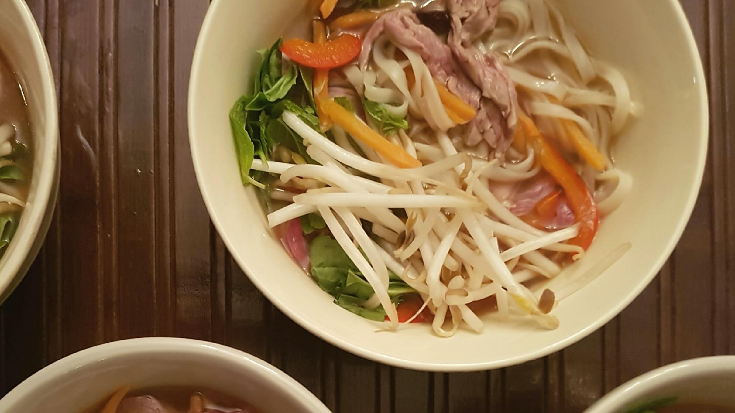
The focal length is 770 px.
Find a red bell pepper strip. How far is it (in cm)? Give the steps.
Location: (565, 181)
Edge pixels: (524, 114), (593, 239)
Size in pixels = √((593 - 524)² + (239 - 114)²) = 143 px
True size ≈ 5.0 cm
Distance from the camera = focal length · true size / size in pixels = 770 · 5.0 / 143 = 26.9 cm
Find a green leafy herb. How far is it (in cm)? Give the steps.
Location: (269, 111)
Edge pixels: (247, 184), (281, 40)
Size in pixels = √((281 - 247)² + (184 - 40)²) = 148 px
True size ≈ 4.9 cm
Distance from the camera = focal length · true size / size in pixels = 770 · 4.9 / 148 = 25.5 cm
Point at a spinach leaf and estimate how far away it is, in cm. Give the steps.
Location: (348, 279)
Edge pixels: (303, 222), (398, 303)
Size in pixels = √((398 - 303)² + (303 - 222)²) = 125 px
True size ≈ 4.1 cm
Distance from the camera = focal length · true size / size in pixels = 770 · 4.1 / 125 = 25.3 cm
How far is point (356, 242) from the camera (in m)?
0.26
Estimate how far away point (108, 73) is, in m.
0.28
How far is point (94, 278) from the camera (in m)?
0.28
